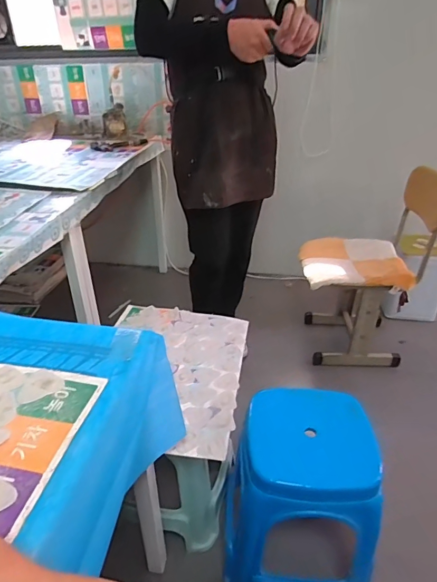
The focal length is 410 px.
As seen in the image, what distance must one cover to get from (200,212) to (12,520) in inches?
45.64

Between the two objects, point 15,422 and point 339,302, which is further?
point 339,302

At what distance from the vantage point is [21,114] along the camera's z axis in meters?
2.046

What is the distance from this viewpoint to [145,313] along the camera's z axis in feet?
4.067

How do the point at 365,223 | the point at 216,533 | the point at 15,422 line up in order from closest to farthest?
the point at 15,422 → the point at 216,533 → the point at 365,223

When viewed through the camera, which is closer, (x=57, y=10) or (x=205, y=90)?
(x=205, y=90)

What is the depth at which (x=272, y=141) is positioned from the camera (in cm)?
136.7

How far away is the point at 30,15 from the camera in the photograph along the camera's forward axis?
1.858 metres

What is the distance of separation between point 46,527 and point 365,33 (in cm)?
189.1

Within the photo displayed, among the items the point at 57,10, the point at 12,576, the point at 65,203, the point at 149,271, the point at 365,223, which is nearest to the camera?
the point at 12,576

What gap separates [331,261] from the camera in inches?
61.63

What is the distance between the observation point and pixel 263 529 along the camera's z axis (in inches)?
32.33

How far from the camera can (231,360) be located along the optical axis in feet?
3.436

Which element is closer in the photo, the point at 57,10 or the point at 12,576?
the point at 12,576

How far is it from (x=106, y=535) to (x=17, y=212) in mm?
953

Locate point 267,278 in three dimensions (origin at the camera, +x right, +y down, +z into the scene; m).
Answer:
(0.277, -0.064, 2.315)

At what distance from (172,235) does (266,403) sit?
4.941 ft

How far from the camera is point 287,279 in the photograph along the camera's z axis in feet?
7.422

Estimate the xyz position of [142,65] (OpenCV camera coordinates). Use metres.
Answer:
(-0.338, -0.989, 1.856)

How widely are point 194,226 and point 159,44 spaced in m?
0.549

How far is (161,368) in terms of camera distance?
690mm

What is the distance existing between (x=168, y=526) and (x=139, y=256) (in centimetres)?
164.7

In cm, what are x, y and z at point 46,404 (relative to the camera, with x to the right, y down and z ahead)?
(-22.7, 15.0, 52.1)
